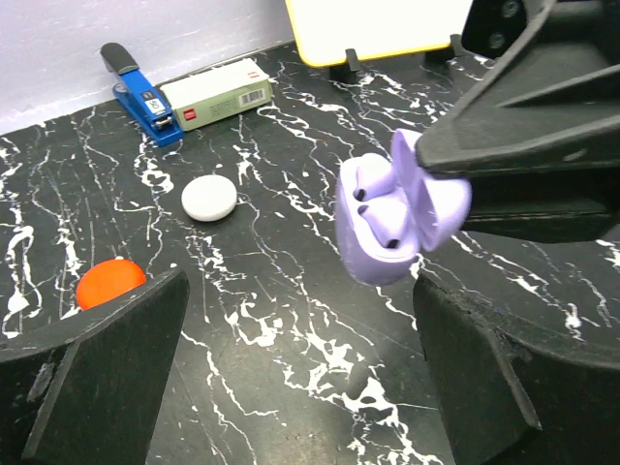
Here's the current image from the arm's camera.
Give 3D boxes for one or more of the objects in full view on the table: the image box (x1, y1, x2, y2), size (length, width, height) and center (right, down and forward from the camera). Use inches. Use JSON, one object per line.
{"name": "white round disc", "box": [181, 174, 237, 222], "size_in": [1.8, 1.8, 0.7], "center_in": [-3.6, -1.1, 13.6]}

